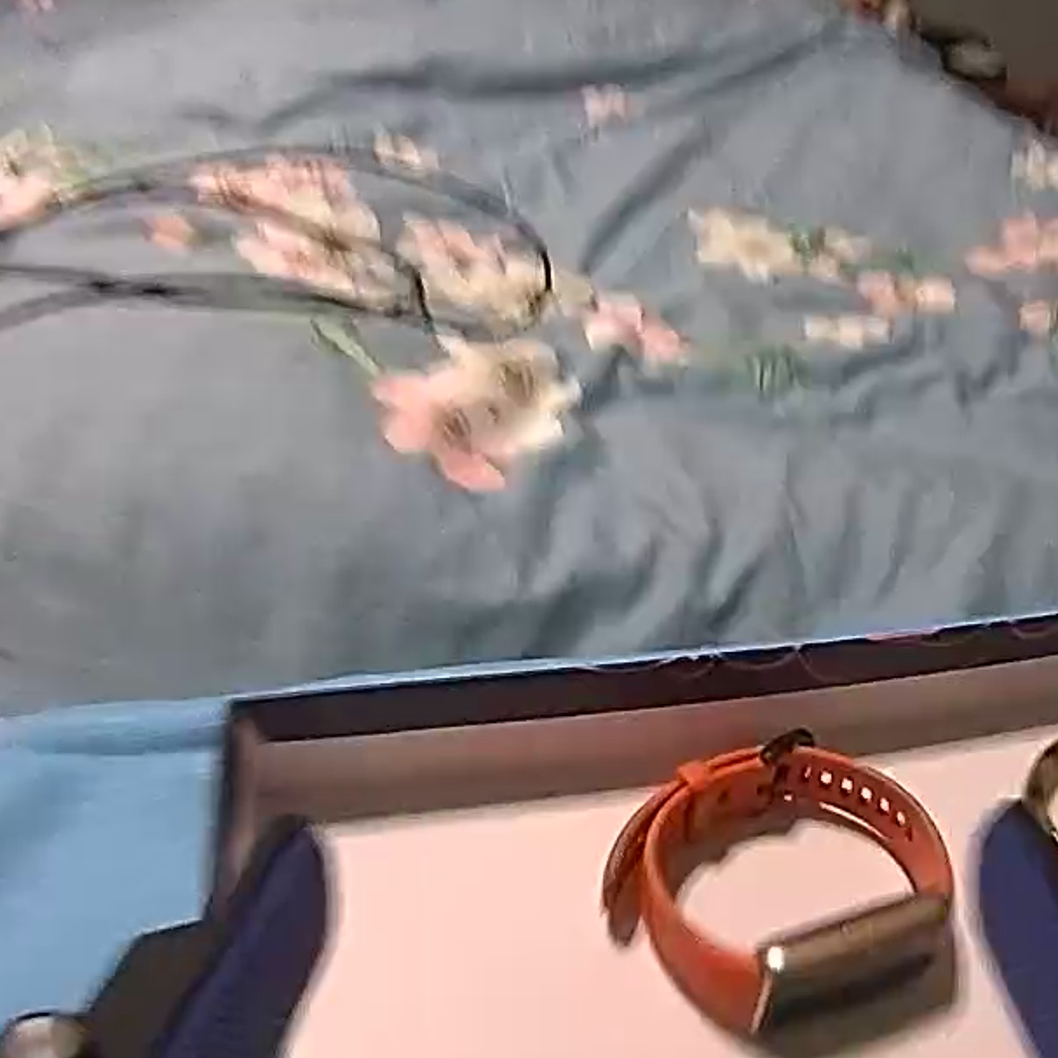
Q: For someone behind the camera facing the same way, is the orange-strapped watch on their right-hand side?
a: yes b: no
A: a: yes
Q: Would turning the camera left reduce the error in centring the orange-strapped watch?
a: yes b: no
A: b: no
